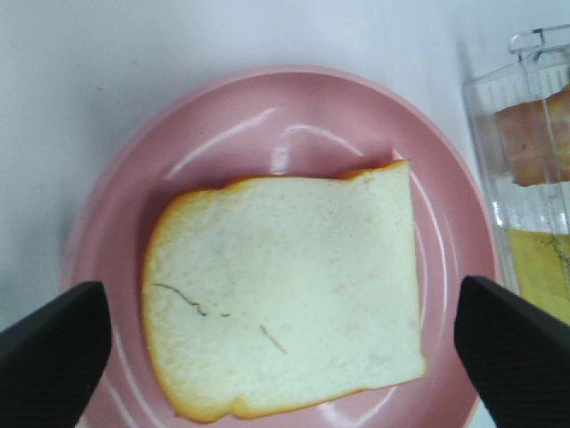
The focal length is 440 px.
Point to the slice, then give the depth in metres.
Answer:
(286,293), 0.183 metres

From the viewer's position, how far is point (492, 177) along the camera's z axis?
0.878 ft

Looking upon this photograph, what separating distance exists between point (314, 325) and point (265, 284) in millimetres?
30

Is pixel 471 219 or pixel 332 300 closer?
pixel 332 300

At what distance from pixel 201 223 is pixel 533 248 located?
19.1cm

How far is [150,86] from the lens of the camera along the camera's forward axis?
0.625 ft

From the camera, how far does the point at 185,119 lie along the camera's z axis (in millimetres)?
172

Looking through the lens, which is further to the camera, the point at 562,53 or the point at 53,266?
the point at 562,53

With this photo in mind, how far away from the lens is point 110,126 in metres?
0.184

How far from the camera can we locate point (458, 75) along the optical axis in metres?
0.264

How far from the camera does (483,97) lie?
26.8 centimetres

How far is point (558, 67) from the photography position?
0.298 meters

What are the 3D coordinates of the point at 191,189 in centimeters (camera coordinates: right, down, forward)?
(-3.7, -0.2, 17.8)

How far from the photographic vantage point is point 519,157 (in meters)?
0.245

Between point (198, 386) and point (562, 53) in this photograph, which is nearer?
point (198, 386)

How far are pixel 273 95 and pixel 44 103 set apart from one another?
92mm

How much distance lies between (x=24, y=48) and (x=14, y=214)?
0.210ft

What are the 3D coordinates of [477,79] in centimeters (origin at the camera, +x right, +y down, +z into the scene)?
(11.6, -6.9, 26.5)
